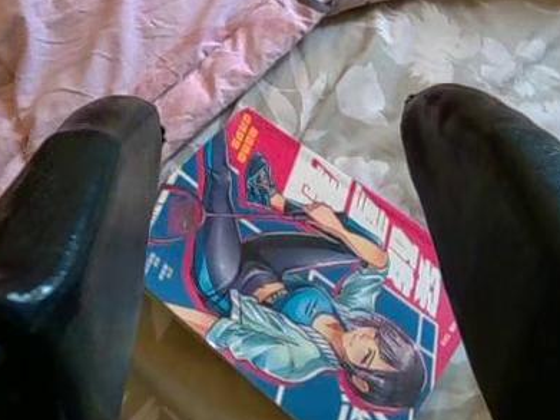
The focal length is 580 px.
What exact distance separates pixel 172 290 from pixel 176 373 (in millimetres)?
49

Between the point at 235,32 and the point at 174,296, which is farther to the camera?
the point at 235,32

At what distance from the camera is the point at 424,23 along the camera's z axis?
0.472 metres

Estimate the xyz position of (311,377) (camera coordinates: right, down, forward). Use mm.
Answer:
(17, 91, 322)

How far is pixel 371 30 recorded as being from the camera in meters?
0.462

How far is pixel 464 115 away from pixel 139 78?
0.350 metres

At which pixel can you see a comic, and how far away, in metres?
(304, 296), 0.344 metres

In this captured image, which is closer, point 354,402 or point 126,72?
point 354,402

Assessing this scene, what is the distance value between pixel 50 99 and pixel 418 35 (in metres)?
0.290

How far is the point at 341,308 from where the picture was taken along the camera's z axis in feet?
1.122

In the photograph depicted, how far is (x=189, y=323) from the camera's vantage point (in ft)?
1.073

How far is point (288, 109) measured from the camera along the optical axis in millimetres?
417

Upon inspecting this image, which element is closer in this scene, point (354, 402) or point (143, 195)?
point (143, 195)

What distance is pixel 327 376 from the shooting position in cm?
32.3

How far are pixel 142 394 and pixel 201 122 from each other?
0.177 meters

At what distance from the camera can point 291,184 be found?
379 millimetres

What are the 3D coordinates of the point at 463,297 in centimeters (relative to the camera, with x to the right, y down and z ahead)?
(2.7, 1.3, 8.4)

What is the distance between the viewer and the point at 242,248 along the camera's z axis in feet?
1.164
